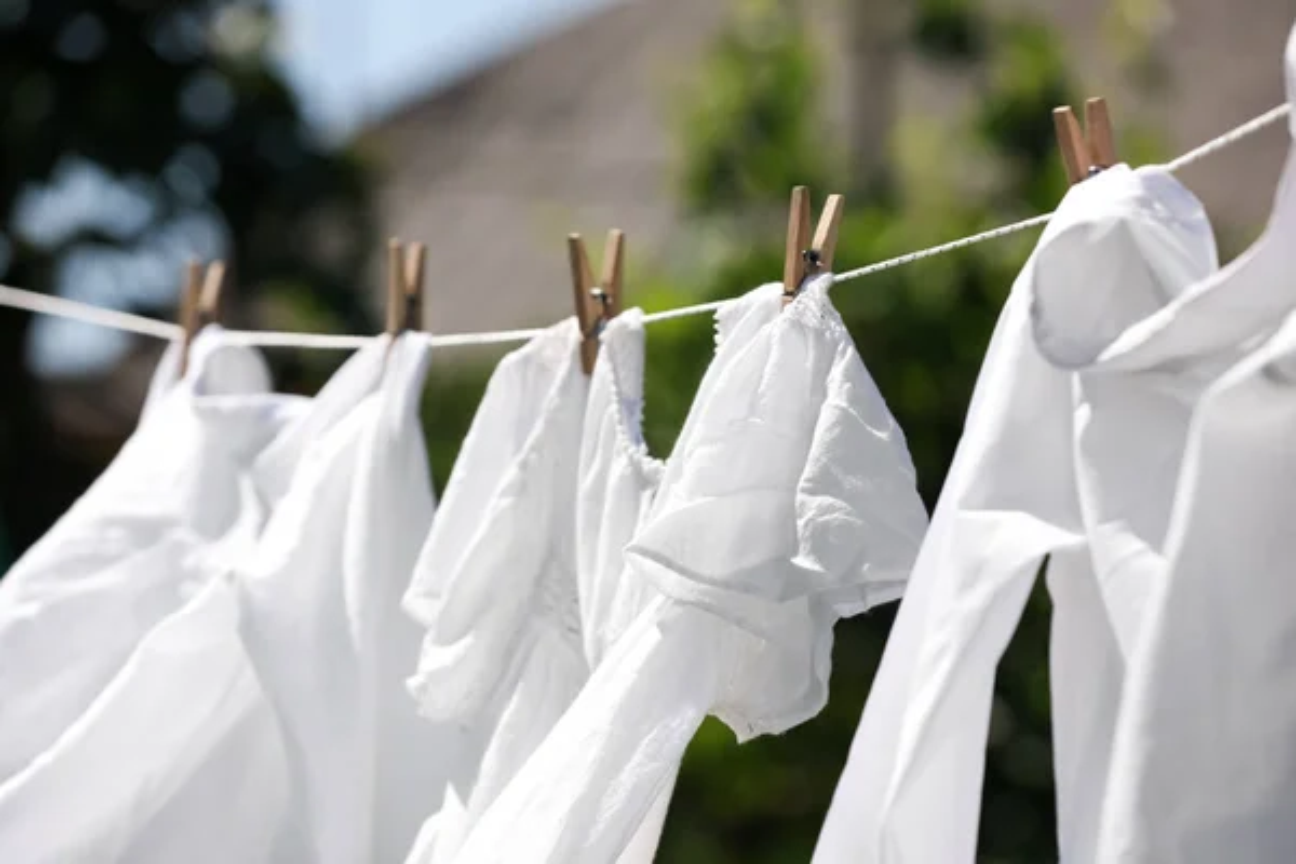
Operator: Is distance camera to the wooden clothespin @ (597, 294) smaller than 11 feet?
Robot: yes
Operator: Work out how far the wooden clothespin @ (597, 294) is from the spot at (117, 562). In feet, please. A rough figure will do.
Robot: 1
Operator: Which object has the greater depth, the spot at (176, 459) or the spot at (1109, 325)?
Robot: spot at (176, 459)
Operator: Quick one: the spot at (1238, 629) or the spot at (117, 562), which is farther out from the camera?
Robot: spot at (117, 562)
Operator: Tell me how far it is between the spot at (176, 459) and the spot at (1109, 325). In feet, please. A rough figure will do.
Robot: 2
